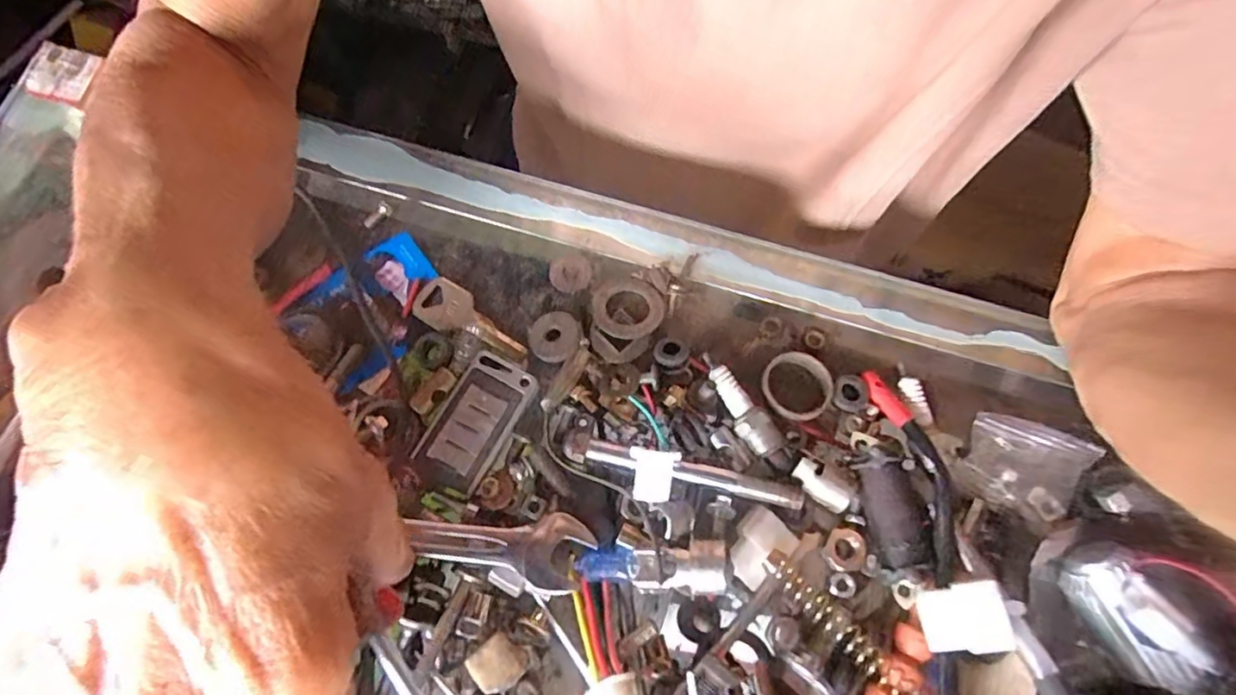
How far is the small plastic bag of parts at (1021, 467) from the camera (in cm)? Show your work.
Edges: (975, 416), (1095, 464)
Real size ≈ 5.5 cm
Apparent size = √((1095 - 975)² + (464 - 416)²) = 129 px
Focal length ≈ 620 px
Depth = focal length · real size / apparent size = 620 · 5.5 / 129 = 26.4 cm
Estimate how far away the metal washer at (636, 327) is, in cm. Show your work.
Edges: (590, 309), (666, 309)
Real size ≈ 3.5 cm
Apparent size = 666 - 590 = 76 px
Depth = focal length · real size / apparent size = 620 · 3.5 / 76 = 28.6 cm
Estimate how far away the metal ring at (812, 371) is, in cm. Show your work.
Edges: (760, 386), (834, 386)
Real size ≈ 3.2 cm
Apparent size = 834 - 760 = 74 px
Depth = focal length · real size / apparent size = 620 · 3.2 / 74 = 26.8 cm
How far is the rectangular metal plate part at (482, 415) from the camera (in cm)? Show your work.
Edges: (514, 364), (434, 488)
Real size ≈ 6.3 cm
Apparent size = √((514 - 434)² + (488 - 364)²) = 148 px
Depth = focal length · real size / apparent size = 620 · 6.3 / 148 = 26.4 cm
